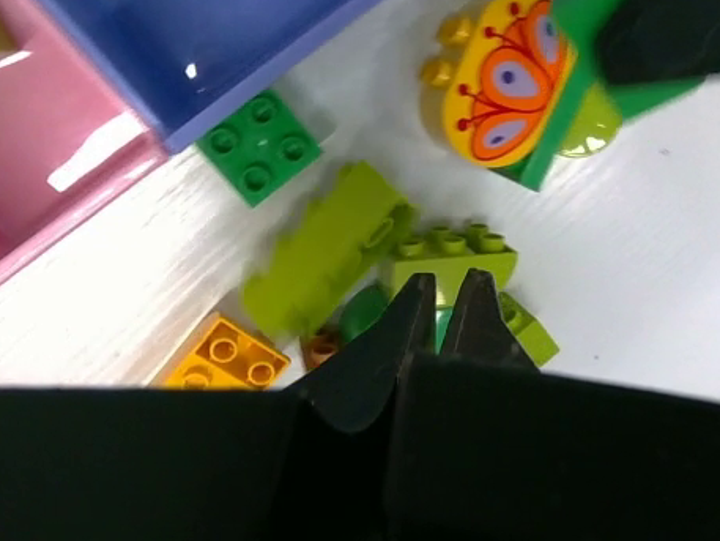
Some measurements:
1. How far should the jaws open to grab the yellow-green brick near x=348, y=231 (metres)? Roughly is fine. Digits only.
0.03
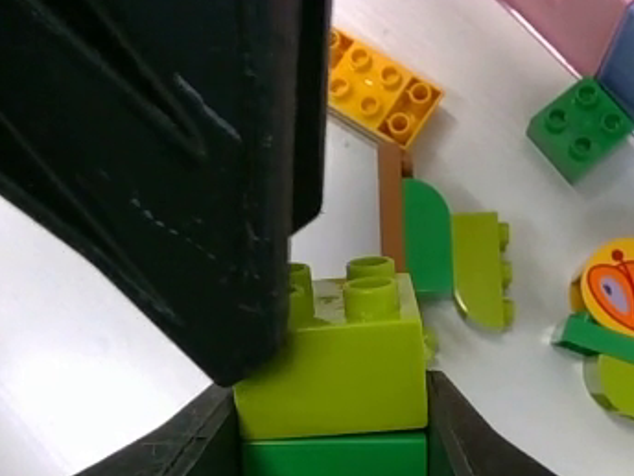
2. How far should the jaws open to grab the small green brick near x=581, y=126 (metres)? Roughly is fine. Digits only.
0.04
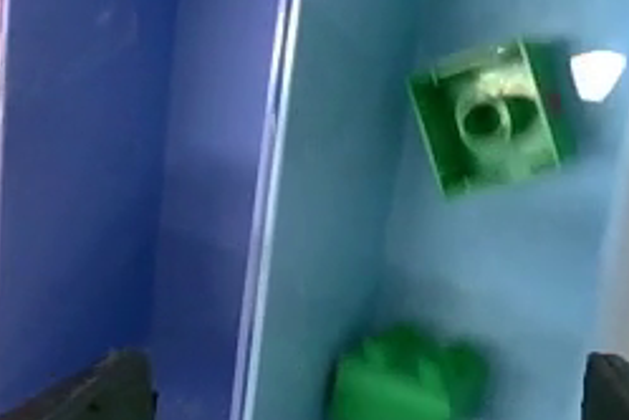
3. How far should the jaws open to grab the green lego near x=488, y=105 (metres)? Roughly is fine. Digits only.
0.03
